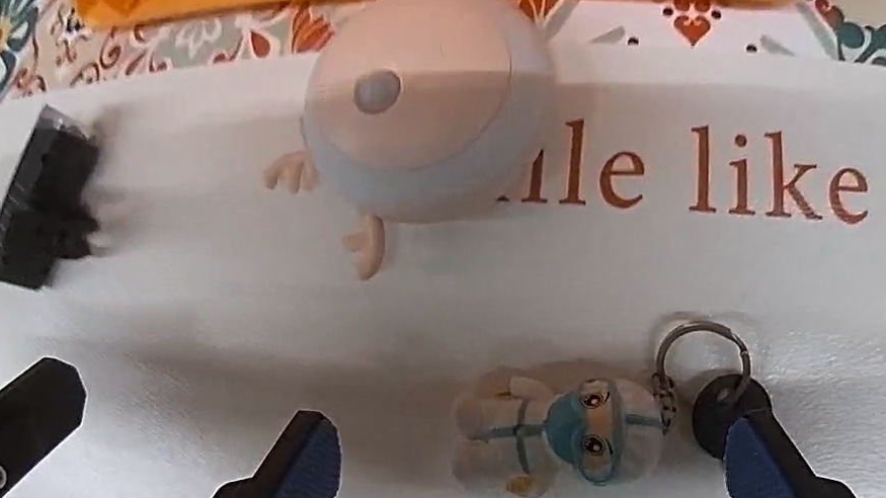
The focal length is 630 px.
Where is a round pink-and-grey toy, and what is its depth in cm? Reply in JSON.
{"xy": [425, 116], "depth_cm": 14.9}
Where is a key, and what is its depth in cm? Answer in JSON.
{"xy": [572, 435], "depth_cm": 13.7}
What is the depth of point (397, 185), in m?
0.153
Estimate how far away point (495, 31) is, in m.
0.154
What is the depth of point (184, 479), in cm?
17.7
